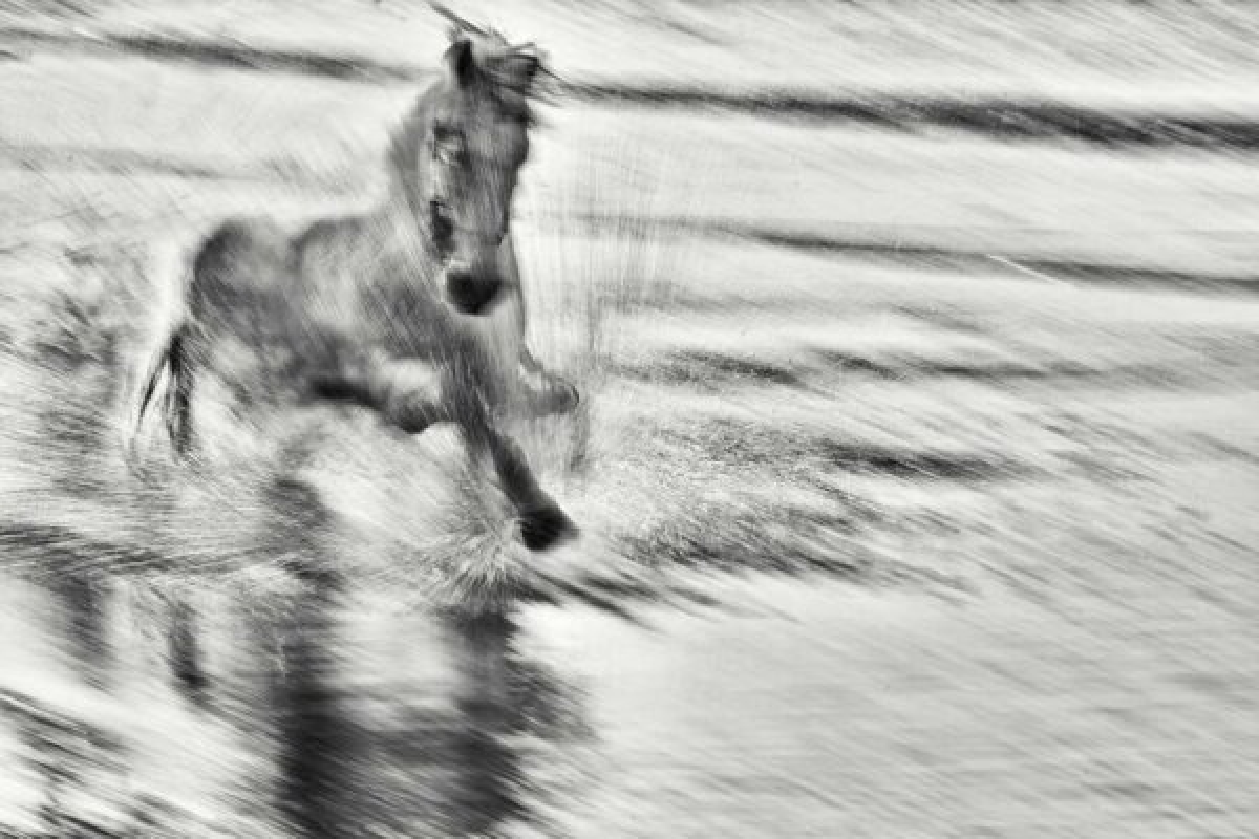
The distance from the camera to the horse seen at [389, 290] is 4.82 m.
The estimated depth of point [124, 449] from the camera is 4.95 m.
Measured in 3D, the distance from the horse seen at [389, 290] to point [758, 481] is 0.94 m.
In this image, the depth of point [823, 405] is roughly 4.87 m.
From the lens, point [643, 290] is about 4.90 m away.
